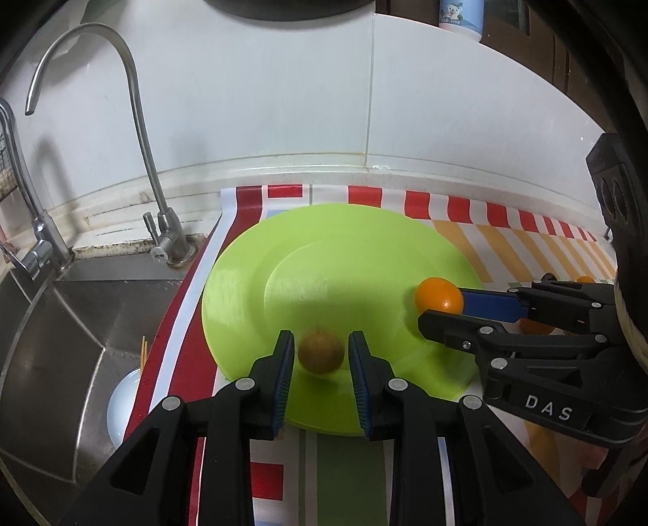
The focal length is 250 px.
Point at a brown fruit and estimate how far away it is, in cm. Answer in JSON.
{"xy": [320, 353], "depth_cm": 11.2}
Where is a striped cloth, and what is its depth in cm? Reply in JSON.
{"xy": [511, 247], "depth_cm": 25.1}
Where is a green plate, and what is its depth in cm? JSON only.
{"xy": [343, 269], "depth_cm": 20.9}
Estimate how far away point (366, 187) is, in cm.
28.4
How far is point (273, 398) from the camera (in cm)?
7.4
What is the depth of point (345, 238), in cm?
23.7
